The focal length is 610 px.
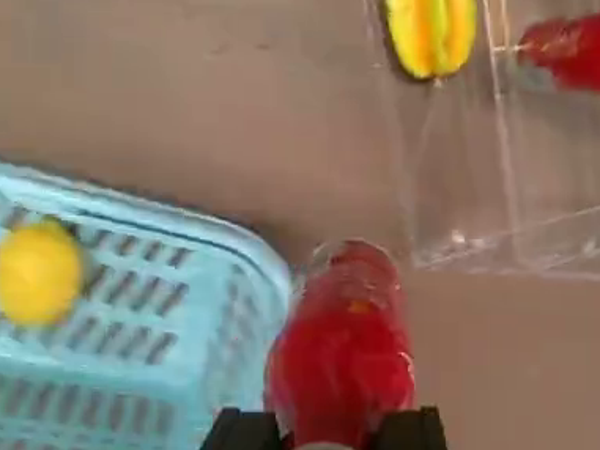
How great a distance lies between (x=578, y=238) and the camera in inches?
22.67

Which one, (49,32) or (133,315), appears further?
(133,315)

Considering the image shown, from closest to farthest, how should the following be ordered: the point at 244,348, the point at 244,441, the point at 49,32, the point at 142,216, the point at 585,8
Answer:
the point at 244,441 < the point at 142,216 < the point at 244,348 < the point at 49,32 < the point at 585,8

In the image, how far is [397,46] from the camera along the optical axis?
476mm

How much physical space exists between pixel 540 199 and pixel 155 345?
383mm

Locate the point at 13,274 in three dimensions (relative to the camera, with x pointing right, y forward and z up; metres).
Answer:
(-0.210, 0.472, -0.037)

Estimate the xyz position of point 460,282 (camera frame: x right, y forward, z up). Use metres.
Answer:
(0.156, 0.578, -0.056)

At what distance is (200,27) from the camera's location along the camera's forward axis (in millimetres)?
501

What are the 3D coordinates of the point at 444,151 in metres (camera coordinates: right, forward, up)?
(0.132, 0.544, 0.066)

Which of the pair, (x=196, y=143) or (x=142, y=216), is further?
(x=196, y=143)

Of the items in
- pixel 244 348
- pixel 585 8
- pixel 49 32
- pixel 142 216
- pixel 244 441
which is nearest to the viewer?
pixel 244 441

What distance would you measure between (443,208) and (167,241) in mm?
289

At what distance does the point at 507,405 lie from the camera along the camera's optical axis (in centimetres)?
61.8

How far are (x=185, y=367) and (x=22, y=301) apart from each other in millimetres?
151

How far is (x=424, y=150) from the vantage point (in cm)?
54.2

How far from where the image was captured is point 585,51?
1.181 ft

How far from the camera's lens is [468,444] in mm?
623

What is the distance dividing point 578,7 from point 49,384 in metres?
0.563

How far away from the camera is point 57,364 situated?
54.8cm

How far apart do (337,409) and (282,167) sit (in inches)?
15.98

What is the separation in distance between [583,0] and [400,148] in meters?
0.210

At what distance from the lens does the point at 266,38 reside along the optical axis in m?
0.507
